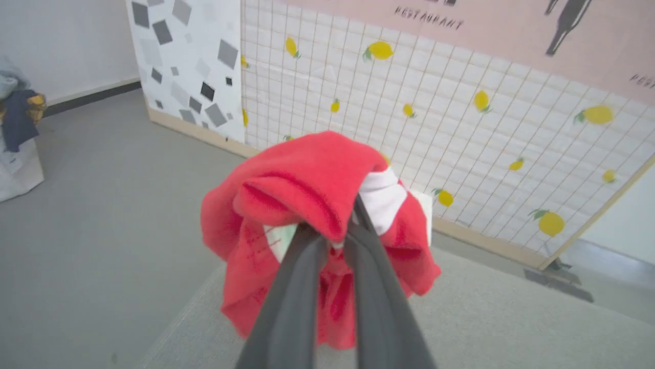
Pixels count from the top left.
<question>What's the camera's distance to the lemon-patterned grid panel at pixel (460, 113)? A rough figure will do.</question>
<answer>712 millimeters</answer>
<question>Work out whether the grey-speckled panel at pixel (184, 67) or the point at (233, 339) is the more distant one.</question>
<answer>the grey-speckled panel at pixel (184, 67)</answer>
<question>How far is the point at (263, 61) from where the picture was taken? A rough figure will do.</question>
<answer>838 millimeters</answer>
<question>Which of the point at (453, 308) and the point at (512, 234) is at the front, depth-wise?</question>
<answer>the point at (453, 308)</answer>
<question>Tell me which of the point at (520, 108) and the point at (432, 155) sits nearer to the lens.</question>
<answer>the point at (520, 108)</answer>
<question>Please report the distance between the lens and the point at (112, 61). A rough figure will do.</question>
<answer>1289 millimeters</answer>
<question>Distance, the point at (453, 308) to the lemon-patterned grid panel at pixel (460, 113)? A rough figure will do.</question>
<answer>567 millimeters</answer>
